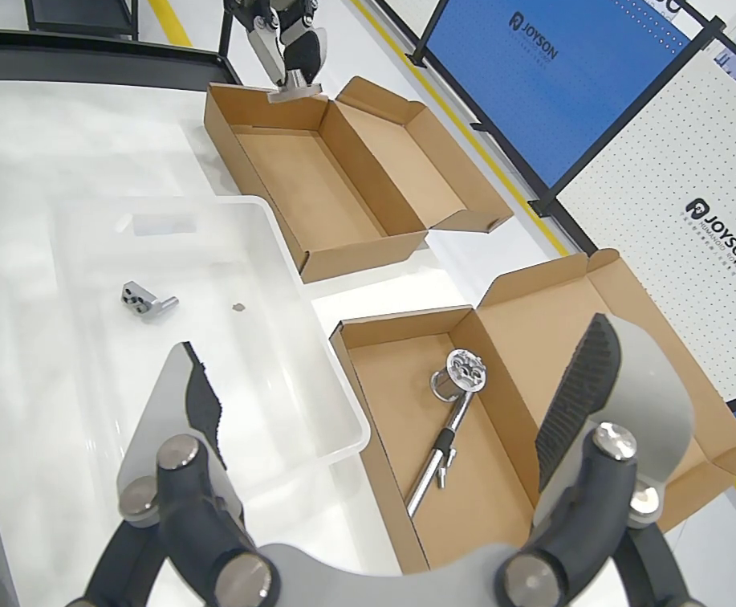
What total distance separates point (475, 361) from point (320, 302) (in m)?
0.208

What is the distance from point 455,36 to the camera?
92.75 inches

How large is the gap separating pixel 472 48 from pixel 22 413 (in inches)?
107.89

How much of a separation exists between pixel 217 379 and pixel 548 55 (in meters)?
2.416

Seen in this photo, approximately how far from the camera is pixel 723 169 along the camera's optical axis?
150.7 centimetres

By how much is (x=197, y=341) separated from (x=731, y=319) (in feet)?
7.152

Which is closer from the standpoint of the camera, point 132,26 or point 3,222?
point 3,222

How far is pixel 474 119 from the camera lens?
2.425 metres

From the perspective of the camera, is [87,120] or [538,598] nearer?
[538,598]

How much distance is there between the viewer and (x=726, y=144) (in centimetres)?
148.2

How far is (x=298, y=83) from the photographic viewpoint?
0.388m

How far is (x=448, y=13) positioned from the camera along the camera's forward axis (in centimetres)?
235.1

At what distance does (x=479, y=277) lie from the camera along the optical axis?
1519 mm

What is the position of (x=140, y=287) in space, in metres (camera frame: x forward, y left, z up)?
(0.411, 0.232, 0.013)

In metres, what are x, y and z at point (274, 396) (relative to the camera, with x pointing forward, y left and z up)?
(0.414, 0.098, -0.100)

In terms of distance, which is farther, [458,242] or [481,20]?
[481,20]

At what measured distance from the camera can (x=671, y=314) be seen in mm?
1763
